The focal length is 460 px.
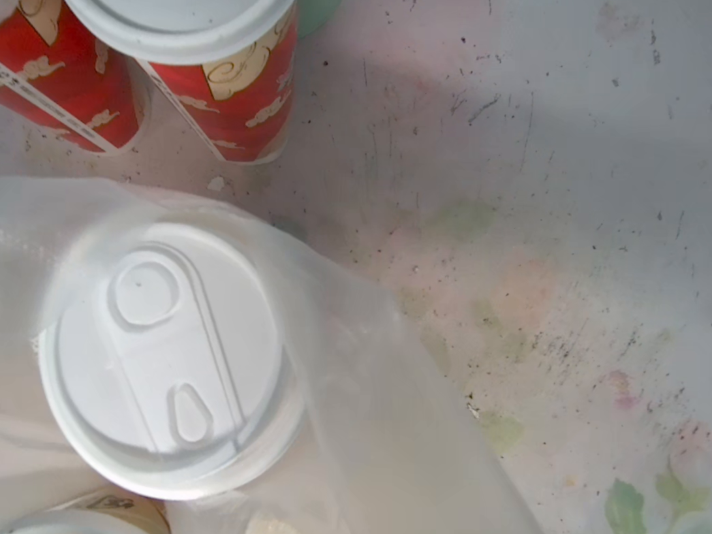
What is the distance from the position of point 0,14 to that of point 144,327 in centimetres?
11.7

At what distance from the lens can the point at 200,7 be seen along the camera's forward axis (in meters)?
0.14

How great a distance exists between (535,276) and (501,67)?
13.7cm

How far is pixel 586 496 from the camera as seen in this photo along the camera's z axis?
1.070ft

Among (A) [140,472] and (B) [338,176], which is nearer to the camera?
(A) [140,472]

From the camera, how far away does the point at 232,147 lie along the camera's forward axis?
271 mm

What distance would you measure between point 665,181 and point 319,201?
0.792 feet

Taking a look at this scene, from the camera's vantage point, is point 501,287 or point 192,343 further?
point 501,287

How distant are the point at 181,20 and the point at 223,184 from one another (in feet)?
0.58

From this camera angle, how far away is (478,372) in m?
0.33

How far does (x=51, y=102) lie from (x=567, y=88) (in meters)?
0.32

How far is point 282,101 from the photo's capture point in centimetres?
24.7

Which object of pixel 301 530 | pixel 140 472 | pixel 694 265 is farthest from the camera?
pixel 694 265

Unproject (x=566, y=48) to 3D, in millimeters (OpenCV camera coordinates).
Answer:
(143, -138, 351)

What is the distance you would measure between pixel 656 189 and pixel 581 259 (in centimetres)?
7.0

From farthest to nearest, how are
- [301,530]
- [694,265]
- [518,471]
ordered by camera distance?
[694,265], [518,471], [301,530]

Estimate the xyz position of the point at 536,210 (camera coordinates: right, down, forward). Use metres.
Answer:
(0.123, -0.034, 0.340)

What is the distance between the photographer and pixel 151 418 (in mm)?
141

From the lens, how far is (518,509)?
0.32 metres

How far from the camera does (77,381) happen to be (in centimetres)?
14.0

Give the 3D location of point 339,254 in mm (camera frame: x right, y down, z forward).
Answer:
(-13, -6, 322)

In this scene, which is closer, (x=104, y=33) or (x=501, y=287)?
(x=104, y=33)

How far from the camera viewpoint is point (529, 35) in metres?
0.35
